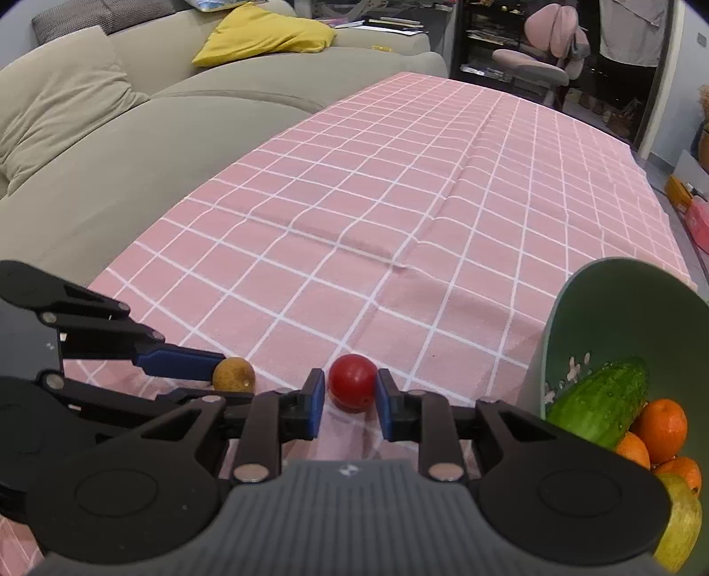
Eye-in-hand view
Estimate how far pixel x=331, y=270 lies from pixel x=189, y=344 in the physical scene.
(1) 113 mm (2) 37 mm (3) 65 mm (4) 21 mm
(1) 113 mm
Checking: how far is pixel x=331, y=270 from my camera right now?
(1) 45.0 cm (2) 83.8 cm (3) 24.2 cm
(3) 24.2 cm
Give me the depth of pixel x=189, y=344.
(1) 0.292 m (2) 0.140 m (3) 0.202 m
(3) 0.202 m
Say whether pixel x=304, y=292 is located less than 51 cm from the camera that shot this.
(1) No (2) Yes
(2) Yes
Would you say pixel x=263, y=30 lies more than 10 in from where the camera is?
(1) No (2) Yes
(2) Yes
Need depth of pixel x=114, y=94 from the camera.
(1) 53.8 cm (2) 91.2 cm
(1) 53.8 cm
